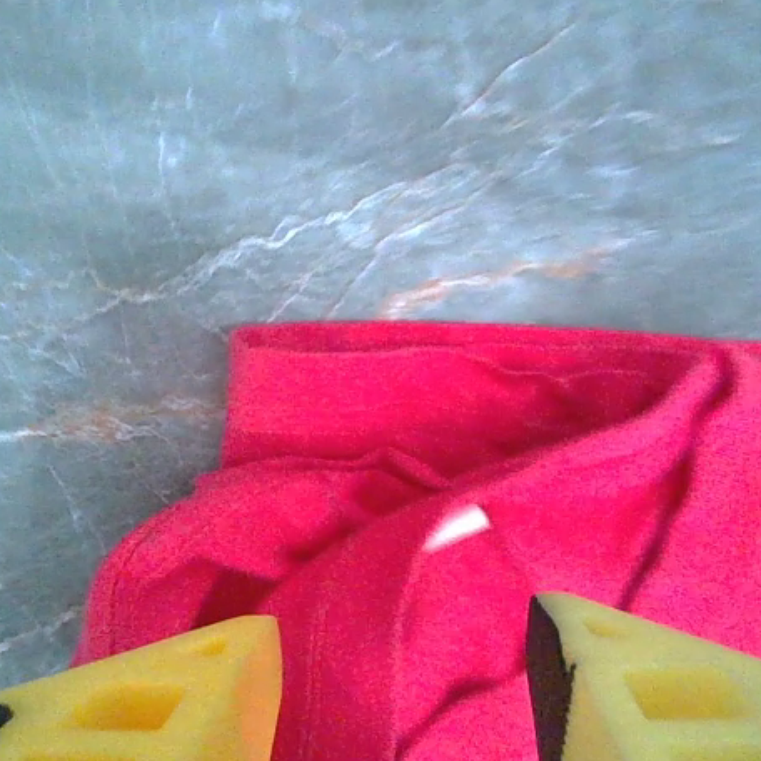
Relative to the gripper, how far over to the left or right is the fabric at (693, 484)? Tell me briefly. Just about 7.9 cm to the right.
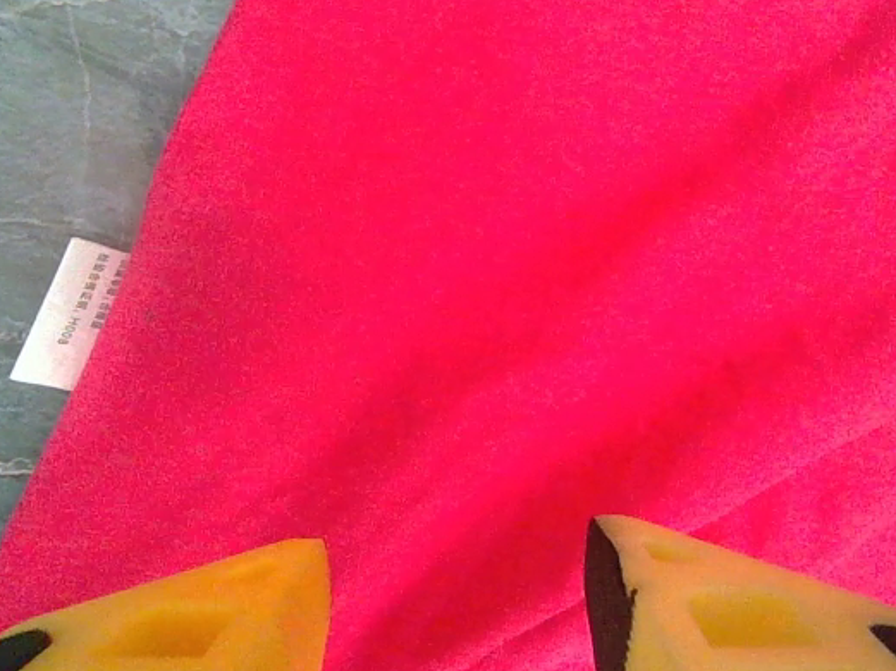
Relative to the gripper, how far over to the left or right is the fabric at (568, 207)? Tell me briefly. Just about 2.4 cm to the right.
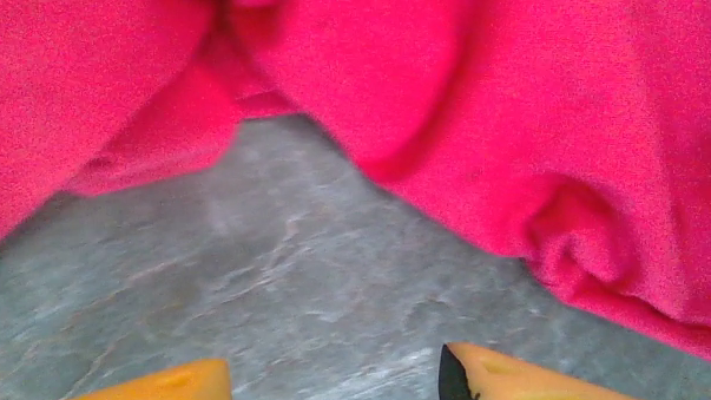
Relative to the gripper, how far over to the left or right is the fabric at (507, 66)? Tell me briefly. Just about 5.3 cm to the right.
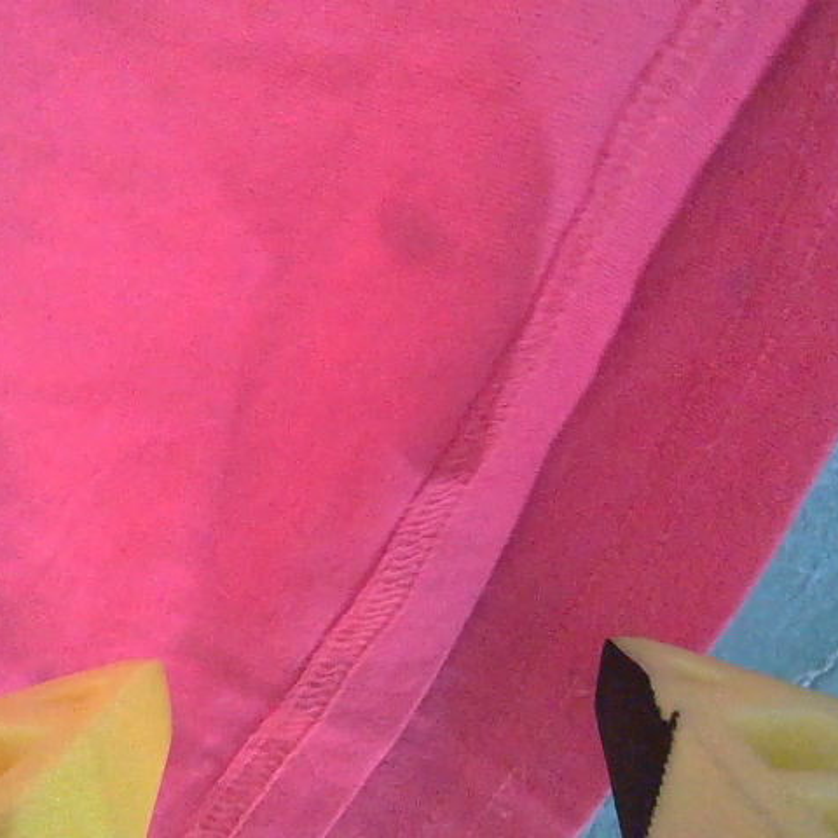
Relative to the gripper, how far over to the left or right is the fabric at (227, 313)? Tell me briefly. Just about 2.8 cm to the left.
